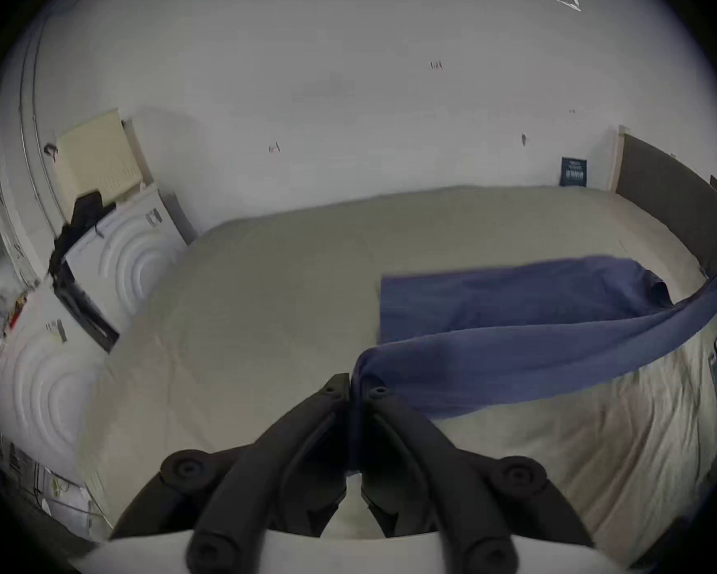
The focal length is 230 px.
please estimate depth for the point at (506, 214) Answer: 56.0 centimetres
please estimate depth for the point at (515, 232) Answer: 49.0 centimetres
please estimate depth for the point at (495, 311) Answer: 32.9 centimetres
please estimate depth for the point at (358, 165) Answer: 78.8 centimetres
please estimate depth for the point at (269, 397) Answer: 30.2 centimetres
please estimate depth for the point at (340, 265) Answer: 51.2 centimetres
